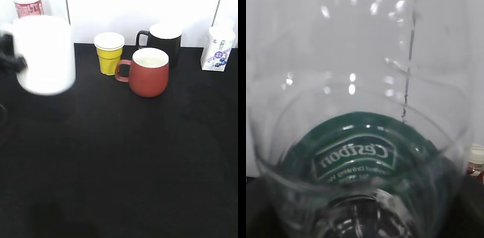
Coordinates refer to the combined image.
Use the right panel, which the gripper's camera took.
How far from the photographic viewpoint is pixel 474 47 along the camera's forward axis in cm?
36.4

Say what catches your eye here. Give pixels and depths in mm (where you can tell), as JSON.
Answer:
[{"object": "brown drink bottle", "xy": [476, 161], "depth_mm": 342}, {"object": "cestbon", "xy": [354, 99]}]

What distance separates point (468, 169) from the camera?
0.348 metres

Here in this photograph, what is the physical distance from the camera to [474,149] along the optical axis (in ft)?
1.142

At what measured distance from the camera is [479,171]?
1.124ft

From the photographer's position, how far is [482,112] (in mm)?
377

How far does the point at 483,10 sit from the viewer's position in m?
0.335

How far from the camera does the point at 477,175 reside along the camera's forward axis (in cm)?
34.4
